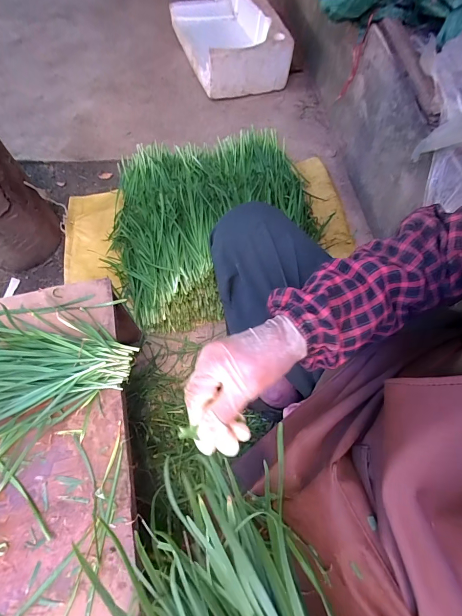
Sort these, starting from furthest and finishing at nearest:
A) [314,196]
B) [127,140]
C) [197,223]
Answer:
[127,140]
[314,196]
[197,223]

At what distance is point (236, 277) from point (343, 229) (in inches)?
27.10

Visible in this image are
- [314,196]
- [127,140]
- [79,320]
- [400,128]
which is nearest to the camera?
[79,320]

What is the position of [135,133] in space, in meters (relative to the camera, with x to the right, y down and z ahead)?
(-0.375, -0.677, 1.230)

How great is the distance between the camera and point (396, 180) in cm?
92.1

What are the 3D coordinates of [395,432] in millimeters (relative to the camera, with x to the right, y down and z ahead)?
(138, 106, 262)

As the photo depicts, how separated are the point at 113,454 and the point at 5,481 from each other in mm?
164

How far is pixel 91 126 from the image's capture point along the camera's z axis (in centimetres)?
122.4

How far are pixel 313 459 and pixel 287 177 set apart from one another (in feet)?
2.69

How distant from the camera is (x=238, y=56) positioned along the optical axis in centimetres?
124.7

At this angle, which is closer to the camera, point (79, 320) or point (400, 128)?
point (79, 320)

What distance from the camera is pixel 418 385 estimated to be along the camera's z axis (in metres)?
0.25

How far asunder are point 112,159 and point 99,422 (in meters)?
1.02

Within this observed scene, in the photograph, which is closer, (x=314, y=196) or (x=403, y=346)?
(x=403, y=346)

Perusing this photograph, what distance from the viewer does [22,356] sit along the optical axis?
0.50 meters

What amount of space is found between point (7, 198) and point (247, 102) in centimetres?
106.4

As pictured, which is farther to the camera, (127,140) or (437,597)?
(127,140)

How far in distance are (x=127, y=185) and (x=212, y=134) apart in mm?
579

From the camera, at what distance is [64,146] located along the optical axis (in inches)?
44.95

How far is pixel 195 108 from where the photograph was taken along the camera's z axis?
4.215 ft

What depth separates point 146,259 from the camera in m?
0.82

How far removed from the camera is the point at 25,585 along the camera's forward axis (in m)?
0.38

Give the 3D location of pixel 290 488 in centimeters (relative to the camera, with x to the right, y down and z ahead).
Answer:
(7.4, 22.8, 37.8)
